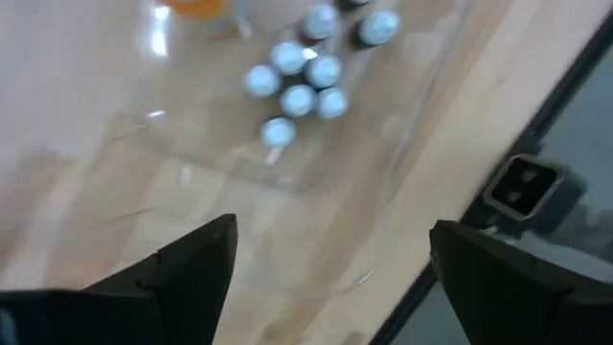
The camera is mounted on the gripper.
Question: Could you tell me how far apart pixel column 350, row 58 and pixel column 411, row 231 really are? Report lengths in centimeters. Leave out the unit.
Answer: 14.8

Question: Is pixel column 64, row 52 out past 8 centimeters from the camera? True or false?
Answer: true

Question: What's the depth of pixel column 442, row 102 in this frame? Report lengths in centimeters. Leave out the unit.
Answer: 23.0

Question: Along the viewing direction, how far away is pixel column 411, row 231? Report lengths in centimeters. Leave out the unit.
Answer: 26.1

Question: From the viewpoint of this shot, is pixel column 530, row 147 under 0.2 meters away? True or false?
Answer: false

